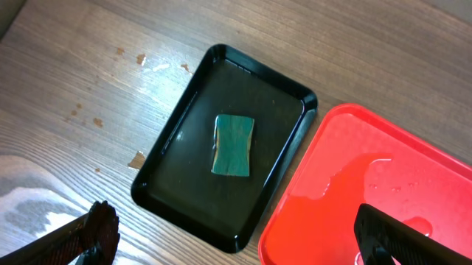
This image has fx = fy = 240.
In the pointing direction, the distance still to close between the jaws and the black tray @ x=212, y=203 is 22.1 centimeters.
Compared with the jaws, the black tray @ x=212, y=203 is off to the left.
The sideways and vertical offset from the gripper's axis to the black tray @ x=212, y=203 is 3.9 centimeters to the left and 19.6 centimeters down.
